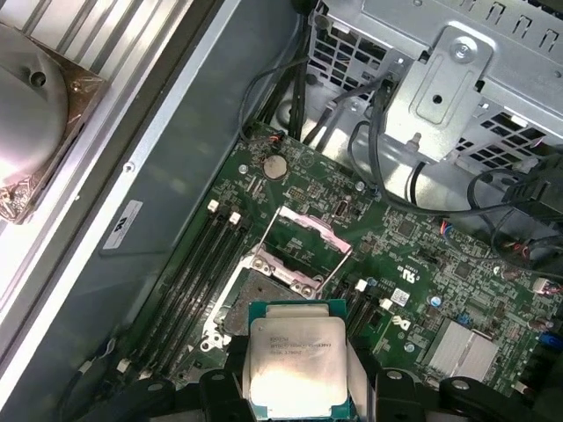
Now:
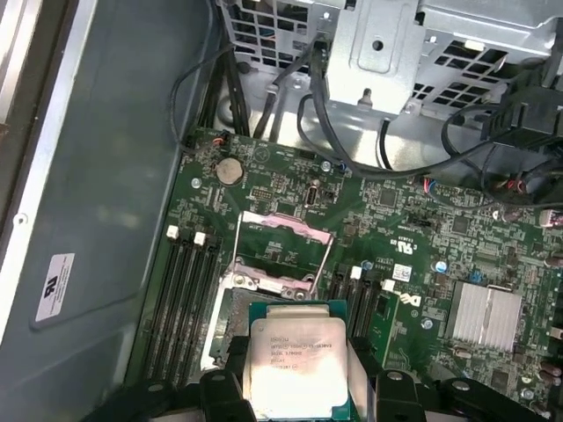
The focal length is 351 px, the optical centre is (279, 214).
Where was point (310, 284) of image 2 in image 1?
[319, 284]
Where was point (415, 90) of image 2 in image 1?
[458, 143]
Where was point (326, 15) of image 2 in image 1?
[401, 60]
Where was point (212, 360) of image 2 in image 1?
[215, 325]
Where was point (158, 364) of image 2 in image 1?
[168, 315]
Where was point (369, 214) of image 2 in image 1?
[385, 238]
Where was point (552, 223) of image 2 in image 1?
[544, 291]
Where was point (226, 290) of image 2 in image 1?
[243, 269]
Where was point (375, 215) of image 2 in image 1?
[390, 241]
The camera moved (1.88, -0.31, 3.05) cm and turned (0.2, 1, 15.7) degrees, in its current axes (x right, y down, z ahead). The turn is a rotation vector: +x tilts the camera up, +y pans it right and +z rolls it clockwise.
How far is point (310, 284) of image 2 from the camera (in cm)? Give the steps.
Match in image 1: (319, 284)
Lens distortion: small
Without the rotation = (319, 284) rotated by (-0.2, -1, -15.7) degrees = (330, 273)
Shift in x = 330 - 310 = 20 px
Pixels from centre = 330 - 279 = 51 px
Depth = (focal length * move right - pixels from centre * move ahead) / shift = (351 * 1.88 - 51 * 3.05) / 20 = (659.88 - 155.55) / 20 = 504.33 / 20 = 25.2 cm
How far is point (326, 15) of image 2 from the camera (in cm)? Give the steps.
Match in image 1: (401, 60)
Lens distortion: small
Without the rotation = (401, 60) rotated by (-0.2, -1, -15.7) degrees = (348, 36)
Shift in x = 348 - 326 = 22 px
Pixels from centre = 348 - 279 = 69 px
Depth = (focal length * move right - pixels from centre * move ahead) / shift = (351 * 1.88 - 69 * 3.05) / 22 = (659.88 - 210.45) / 22 = 449.43 / 22 = 20.4 cm
